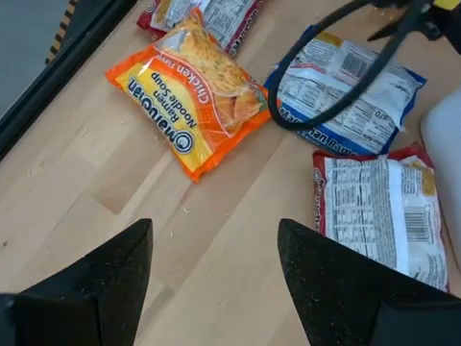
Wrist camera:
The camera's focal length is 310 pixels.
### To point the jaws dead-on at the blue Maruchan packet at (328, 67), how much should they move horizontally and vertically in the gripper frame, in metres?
right by 0.140 metres and up by 0.052 metres

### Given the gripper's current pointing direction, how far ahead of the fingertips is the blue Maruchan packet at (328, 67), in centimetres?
24.7 centimetres

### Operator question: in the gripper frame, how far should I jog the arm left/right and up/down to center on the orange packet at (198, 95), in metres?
right by 0.002 metres and up by 0.026 metres

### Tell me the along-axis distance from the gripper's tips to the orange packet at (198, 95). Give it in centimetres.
21.6 centimetres

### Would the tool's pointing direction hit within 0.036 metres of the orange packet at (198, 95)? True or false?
true

